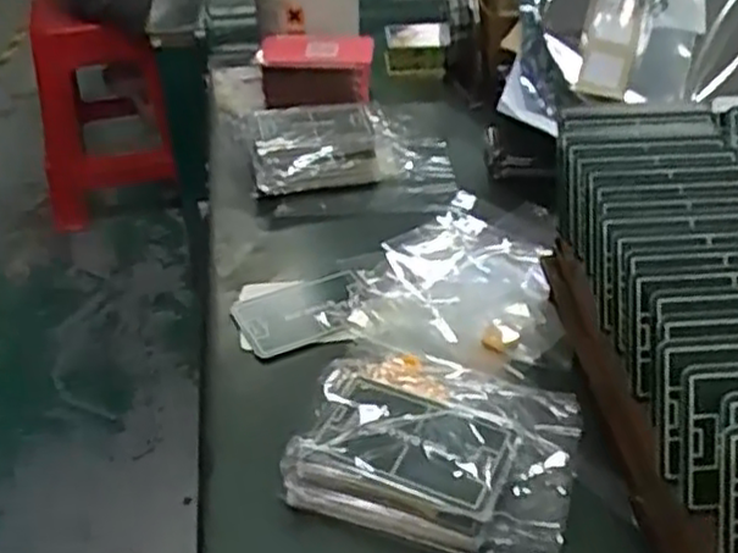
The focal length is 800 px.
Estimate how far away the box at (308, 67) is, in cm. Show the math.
Edges: (257, 62), (372, 62)
Real size ≈ 10.0 cm
Size in pixels = 372 − 257 = 115 px
Depth = focal length × real size ÷ size in pixels = 800 × 10.0 ÷ 115 = 69.6 cm
